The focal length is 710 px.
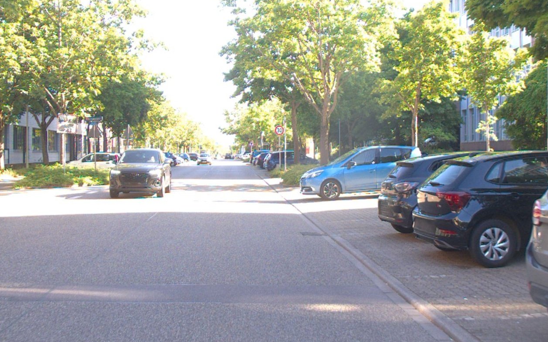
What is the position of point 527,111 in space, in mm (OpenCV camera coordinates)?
(14019, -3178, 39501)

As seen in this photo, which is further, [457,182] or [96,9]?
[96,9]

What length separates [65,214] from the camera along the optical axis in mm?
18146

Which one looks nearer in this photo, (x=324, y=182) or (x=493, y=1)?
(x=493, y=1)

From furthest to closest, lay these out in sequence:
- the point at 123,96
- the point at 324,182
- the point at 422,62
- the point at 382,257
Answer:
the point at 123,96
the point at 422,62
the point at 324,182
the point at 382,257

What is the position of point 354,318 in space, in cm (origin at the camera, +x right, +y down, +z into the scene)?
(77, 135, 685)

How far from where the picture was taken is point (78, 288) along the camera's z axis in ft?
26.8

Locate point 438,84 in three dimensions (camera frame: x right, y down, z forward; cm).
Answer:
(766, -387, 3314)

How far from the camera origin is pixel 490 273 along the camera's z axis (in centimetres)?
904

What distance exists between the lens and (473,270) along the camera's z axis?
9.27 meters

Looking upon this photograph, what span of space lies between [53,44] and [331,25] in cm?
1386

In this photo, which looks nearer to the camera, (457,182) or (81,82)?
(457,182)

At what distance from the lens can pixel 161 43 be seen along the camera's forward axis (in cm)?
3913

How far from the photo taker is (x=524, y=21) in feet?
37.1

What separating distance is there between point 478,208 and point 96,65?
29.6 m

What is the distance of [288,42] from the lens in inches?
1574

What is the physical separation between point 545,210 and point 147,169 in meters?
19.6

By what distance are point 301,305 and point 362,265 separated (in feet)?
9.17

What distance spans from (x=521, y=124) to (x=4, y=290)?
39.1 m

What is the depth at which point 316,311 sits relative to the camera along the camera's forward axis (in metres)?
7.10

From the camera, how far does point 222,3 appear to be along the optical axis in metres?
33.3

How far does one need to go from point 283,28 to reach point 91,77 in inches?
406

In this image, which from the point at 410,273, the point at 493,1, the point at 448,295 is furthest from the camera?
the point at 493,1
